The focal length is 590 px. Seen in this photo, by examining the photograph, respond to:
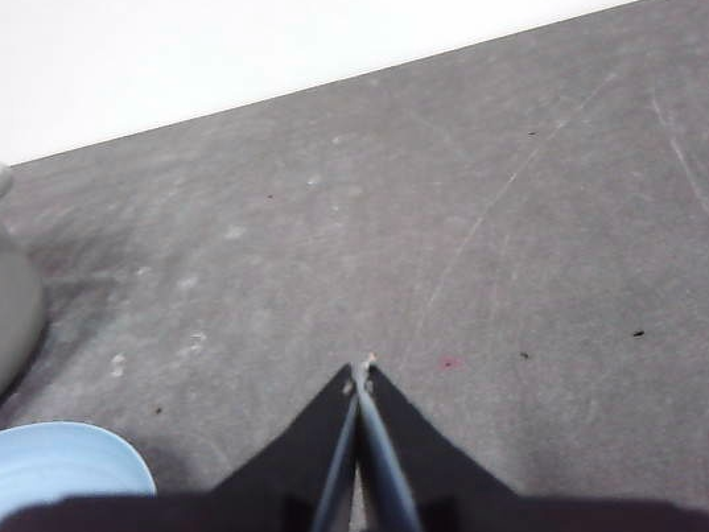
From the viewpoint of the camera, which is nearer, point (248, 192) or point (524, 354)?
point (524, 354)

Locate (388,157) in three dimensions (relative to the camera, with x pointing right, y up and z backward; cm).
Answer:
(2.9, 9.3, -50.8)

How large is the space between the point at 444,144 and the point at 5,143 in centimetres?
61.4

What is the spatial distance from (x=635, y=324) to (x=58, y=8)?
71.6 centimetres

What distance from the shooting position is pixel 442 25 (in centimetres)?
69.5

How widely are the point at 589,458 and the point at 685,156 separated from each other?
0.245 metres

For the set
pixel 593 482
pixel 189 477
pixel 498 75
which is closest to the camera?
pixel 593 482

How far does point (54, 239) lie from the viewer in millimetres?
556

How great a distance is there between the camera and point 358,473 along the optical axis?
0.404 feet

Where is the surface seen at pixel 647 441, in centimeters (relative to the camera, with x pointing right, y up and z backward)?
(11.5, -6.9, -23.3)

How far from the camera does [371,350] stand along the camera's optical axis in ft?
1.043

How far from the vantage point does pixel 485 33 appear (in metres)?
0.698

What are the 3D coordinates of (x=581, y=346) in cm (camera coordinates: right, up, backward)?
(10.7, -3.8, -28.1)

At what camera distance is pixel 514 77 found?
58.0 centimetres

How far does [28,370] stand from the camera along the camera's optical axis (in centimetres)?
39.0

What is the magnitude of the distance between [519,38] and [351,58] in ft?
0.642

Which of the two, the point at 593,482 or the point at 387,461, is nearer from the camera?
the point at 387,461

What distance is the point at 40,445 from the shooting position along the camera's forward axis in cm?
30.1

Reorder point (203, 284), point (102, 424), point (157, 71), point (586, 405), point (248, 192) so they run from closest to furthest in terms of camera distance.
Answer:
point (586, 405), point (102, 424), point (203, 284), point (248, 192), point (157, 71)

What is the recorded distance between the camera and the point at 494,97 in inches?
21.77

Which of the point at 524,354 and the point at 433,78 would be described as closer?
the point at 524,354

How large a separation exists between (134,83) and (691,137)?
626mm

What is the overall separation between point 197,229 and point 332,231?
0.430 feet
